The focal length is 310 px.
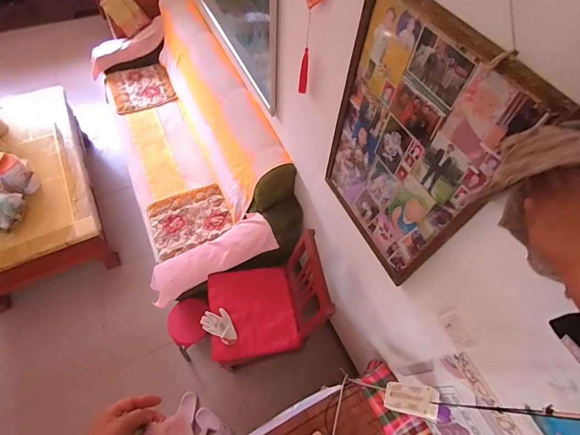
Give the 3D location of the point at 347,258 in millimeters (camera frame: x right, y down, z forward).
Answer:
(219, 157, 1195)

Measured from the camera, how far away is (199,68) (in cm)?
185.7

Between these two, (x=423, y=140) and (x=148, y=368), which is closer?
(x=423, y=140)

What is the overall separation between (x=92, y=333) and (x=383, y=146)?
6.385 feet

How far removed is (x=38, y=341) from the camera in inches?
67.62

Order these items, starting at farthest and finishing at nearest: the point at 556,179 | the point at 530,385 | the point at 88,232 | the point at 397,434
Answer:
the point at 88,232
the point at 397,434
the point at 530,385
the point at 556,179

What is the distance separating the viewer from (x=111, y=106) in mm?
2237

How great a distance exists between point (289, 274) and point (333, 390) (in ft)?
1.599

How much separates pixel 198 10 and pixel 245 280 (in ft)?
5.172

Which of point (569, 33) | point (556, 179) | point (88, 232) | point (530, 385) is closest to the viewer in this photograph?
point (556, 179)

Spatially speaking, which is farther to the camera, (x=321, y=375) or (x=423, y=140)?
(x=321, y=375)

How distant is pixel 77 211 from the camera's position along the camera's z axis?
1630 mm

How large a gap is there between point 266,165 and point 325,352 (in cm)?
98.3

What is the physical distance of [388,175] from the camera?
2.492 ft

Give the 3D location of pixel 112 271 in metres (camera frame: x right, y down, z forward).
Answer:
(-1.065, 0.325, 1.888)

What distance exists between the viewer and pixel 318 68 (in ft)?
2.937

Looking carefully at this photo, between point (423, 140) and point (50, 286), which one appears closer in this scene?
point (423, 140)

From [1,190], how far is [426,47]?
1.913 meters

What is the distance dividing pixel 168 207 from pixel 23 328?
1003 millimetres

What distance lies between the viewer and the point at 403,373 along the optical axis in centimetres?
107.3

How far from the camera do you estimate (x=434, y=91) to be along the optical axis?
0.552m

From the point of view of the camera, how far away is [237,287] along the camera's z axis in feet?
4.741

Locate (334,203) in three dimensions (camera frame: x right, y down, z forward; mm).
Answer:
(154, -47, 1078)
